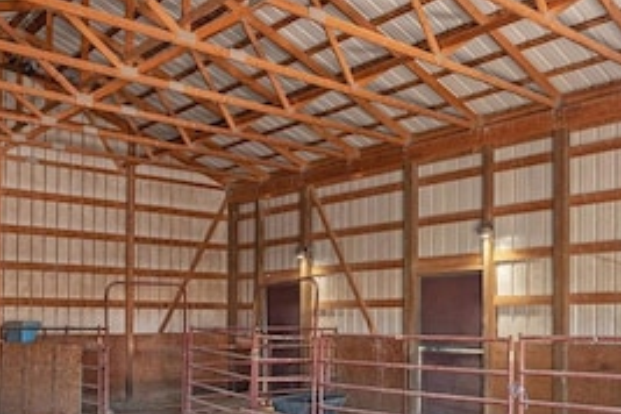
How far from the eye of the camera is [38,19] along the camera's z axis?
36.1ft

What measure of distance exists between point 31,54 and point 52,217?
5.37 m

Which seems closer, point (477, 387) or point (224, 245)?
point (477, 387)

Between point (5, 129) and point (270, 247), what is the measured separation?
5.29 meters

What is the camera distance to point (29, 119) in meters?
10.8

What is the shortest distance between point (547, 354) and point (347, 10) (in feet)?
16.3

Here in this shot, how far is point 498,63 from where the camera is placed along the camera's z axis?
8984mm

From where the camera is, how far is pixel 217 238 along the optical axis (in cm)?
1456

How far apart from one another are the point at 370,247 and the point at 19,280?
6158 millimetres

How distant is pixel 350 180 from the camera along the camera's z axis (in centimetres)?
1225

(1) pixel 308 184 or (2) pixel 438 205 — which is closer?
(2) pixel 438 205

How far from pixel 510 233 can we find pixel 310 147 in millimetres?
3799

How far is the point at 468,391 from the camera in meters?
9.76

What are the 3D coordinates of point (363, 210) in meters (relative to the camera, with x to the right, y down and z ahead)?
(0.89, 0.12, 11.92)

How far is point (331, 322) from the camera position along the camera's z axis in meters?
12.2

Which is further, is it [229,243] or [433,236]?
[229,243]

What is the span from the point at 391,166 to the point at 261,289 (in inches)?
159

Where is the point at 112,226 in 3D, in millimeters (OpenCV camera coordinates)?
(-3824, 419, 13086)

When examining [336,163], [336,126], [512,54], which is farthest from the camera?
[336,163]

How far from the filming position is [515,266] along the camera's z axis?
9.53m

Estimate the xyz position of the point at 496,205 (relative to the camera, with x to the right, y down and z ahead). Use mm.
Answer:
(2579, 39, 9880)

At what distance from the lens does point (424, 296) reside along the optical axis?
10719 mm

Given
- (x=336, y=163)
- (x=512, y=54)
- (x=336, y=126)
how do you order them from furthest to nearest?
(x=336, y=163)
(x=336, y=126)
(x=512, y=54)
